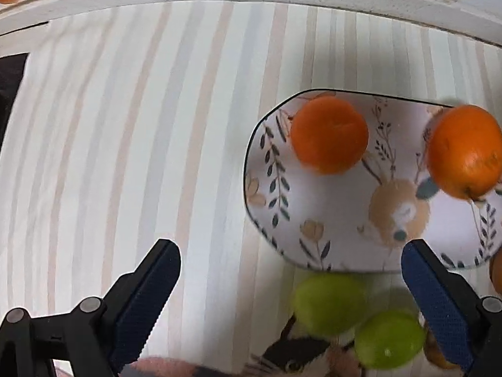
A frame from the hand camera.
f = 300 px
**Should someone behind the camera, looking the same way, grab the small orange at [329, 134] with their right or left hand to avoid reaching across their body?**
right

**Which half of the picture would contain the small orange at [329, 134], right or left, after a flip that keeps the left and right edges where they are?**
right

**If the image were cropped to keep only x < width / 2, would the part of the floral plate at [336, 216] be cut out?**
yes

